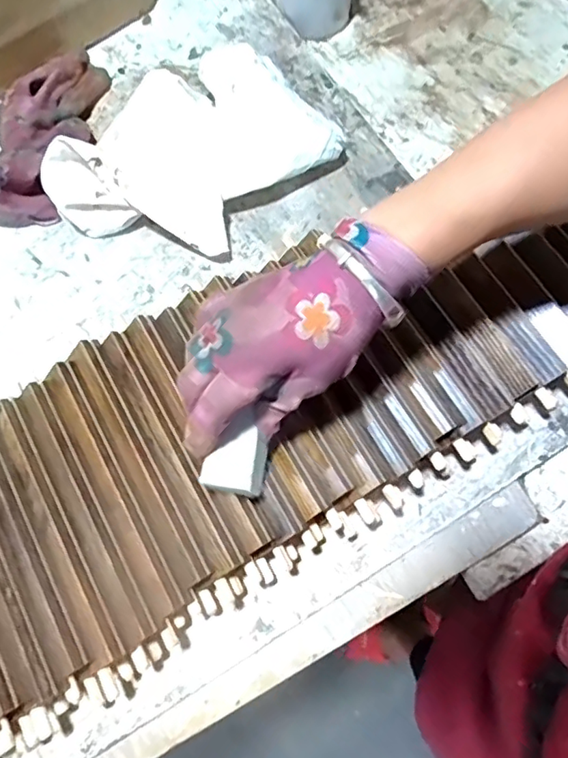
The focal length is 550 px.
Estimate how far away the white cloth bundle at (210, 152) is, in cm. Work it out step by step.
Endpoints: (79, 232), (270, 60)
Actual size ≈ 22.8 cm
Size in pixels = √((270 - 79)² + (232 - 60)²) = 257 px
Depth = focal length × actual size / size in pixels = 550 × 22.8 / 257 = 48.8 cm
